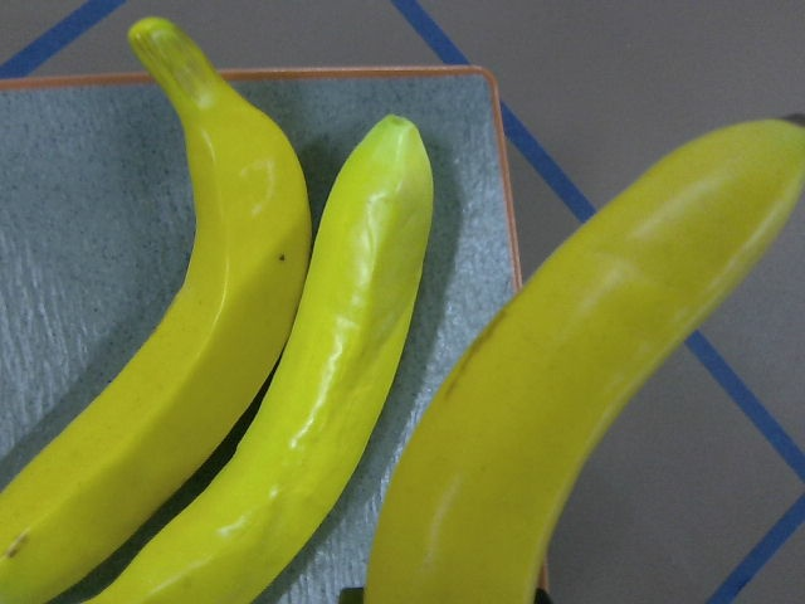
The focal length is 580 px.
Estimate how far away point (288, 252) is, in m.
0.206
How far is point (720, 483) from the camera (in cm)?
29.1
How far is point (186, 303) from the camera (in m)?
0.199
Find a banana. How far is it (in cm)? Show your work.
Position in the image: (510, 428)
Edges: (502, 310), (631, 396)
Size in pixels = sqrt((631 - 502)**2 + (396 - 310)**2) = 155 px
Real size ~ 3.6 cm
Depth = focal length * real size / size in pixels = 580 * 3.6 / 155 = 13.5 cm
